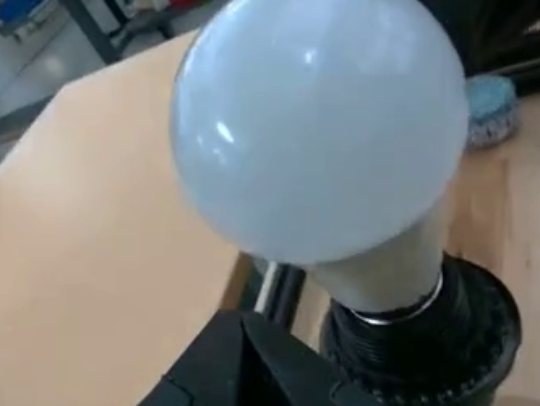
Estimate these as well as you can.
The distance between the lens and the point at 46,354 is 54.1 centimeters.
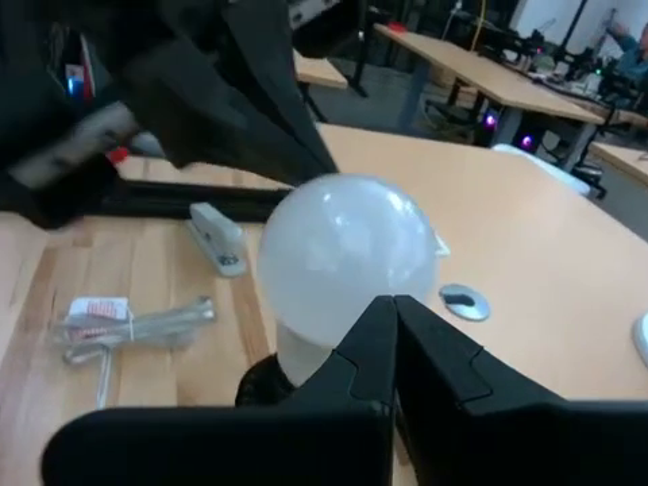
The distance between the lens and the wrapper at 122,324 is 43.7 centimeters.
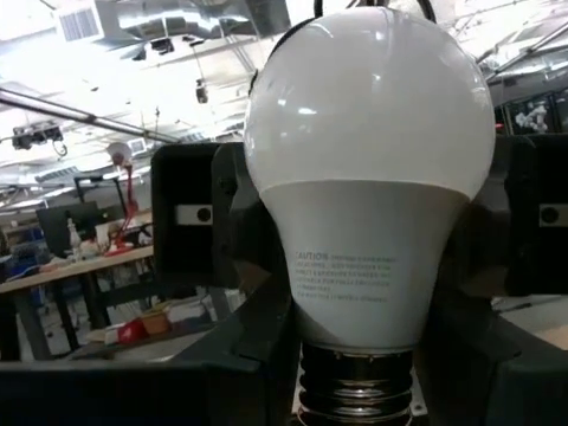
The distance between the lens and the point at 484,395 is 6.0 centimeters.
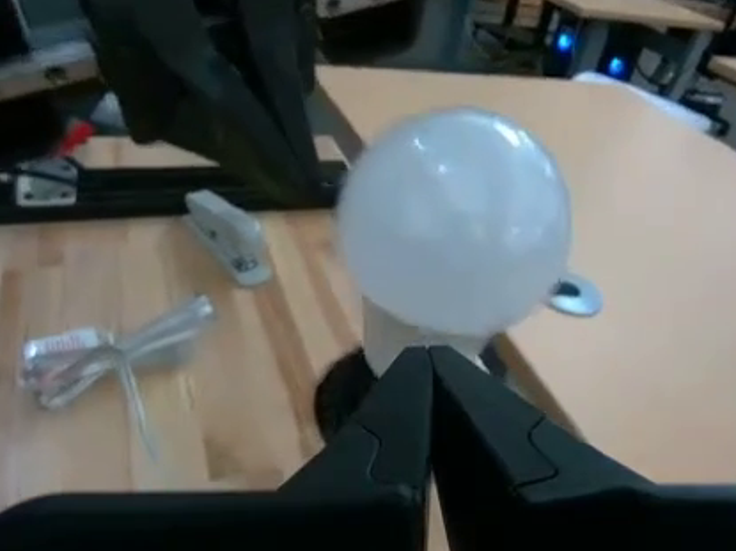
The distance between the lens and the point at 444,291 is 12.6 centimeters.
